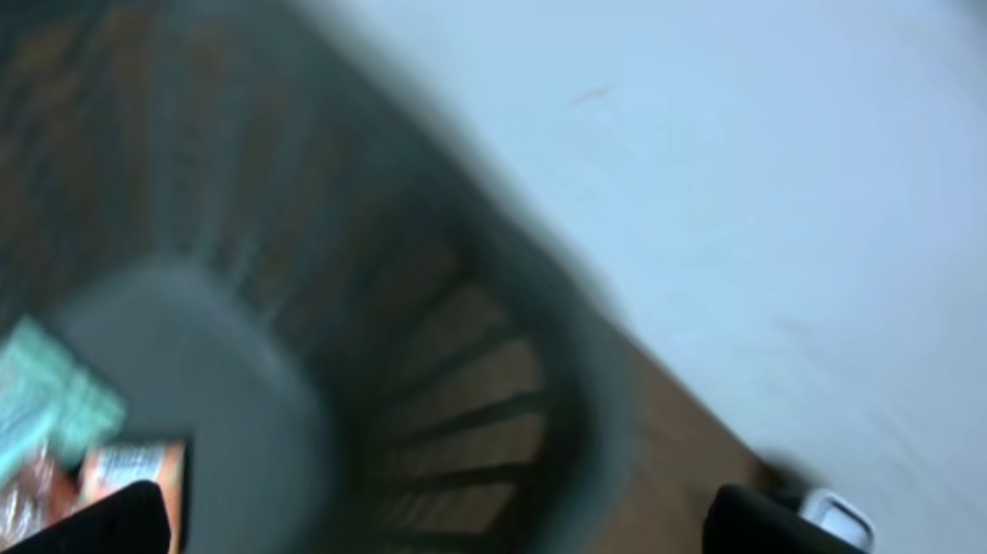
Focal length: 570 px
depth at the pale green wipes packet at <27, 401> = 33.7 cm
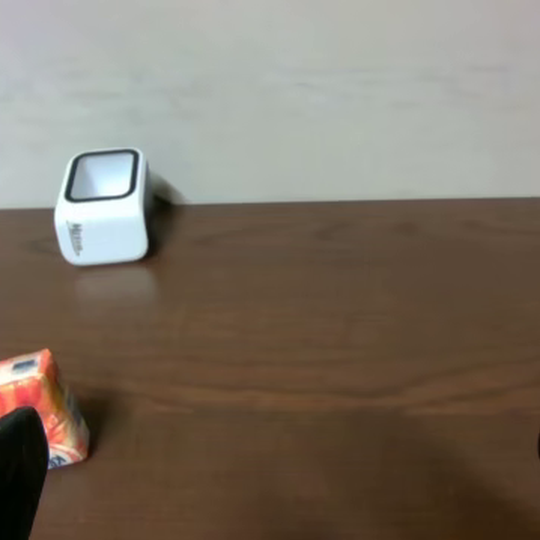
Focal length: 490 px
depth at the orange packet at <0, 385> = 25.4 cm
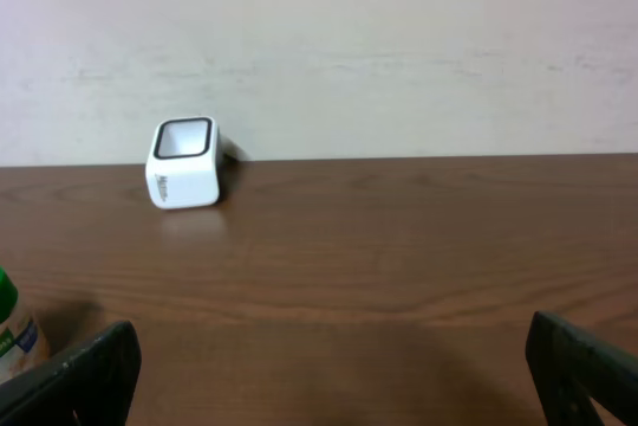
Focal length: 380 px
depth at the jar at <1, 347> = 26.1 cm
